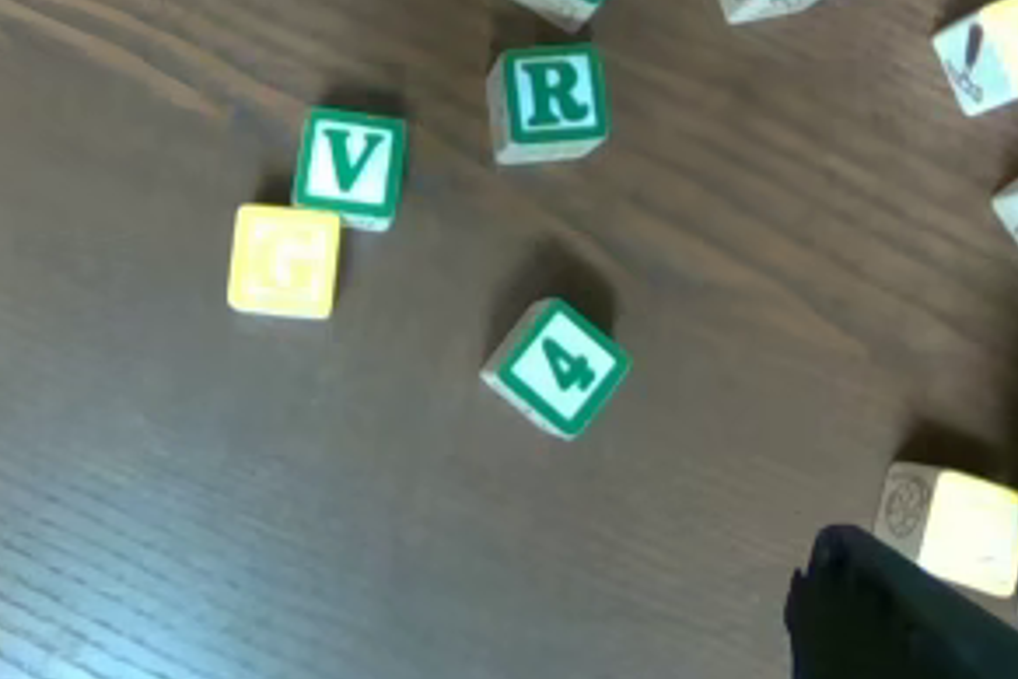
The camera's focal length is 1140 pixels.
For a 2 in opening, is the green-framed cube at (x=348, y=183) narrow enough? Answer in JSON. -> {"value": true}
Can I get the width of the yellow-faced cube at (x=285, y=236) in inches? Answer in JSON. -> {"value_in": 1.2}
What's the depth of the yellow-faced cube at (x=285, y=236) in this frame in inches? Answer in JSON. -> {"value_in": 13.1}
